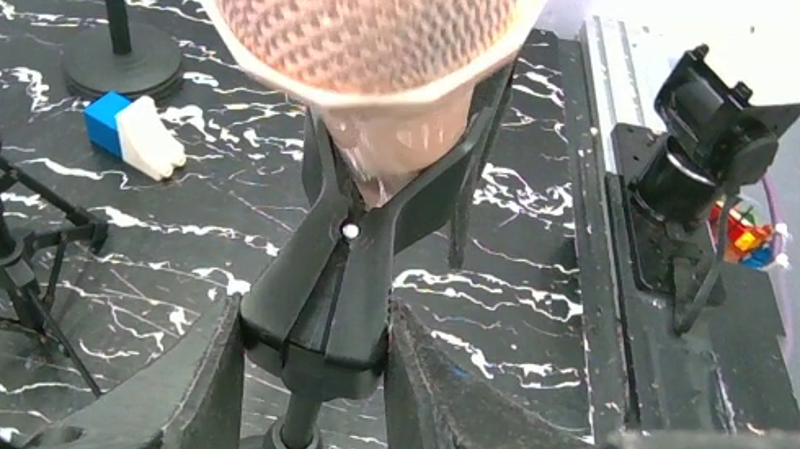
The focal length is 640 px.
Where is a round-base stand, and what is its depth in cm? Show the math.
Position in the image: (98, 71)
Edge pixels: (64, 60), (182, 62)
Size in the image = √((182 − 64)² + (62 − 60)²) = 118 px
Physical size ≈ 10.4 cm
Distance = focal length × physical size ÷ size in the image = 640 × 10.4 ÷ 118 = 56.4 cm
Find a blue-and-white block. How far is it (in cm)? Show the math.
Position in the image: (124, 126)
Edge pixels: (105, 94), (159, 180)
Size in the image = √((159 − 105)² + (180 − 94)²) = 102 px
Physical size ≈ 8.4 cm
Distance = focal length × physical size ÷ size in the image = 640 × 8.4 ÷ 102 = 52.7 cm
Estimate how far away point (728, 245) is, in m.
0.543
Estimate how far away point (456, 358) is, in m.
0.444
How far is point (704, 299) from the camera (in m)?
0.488
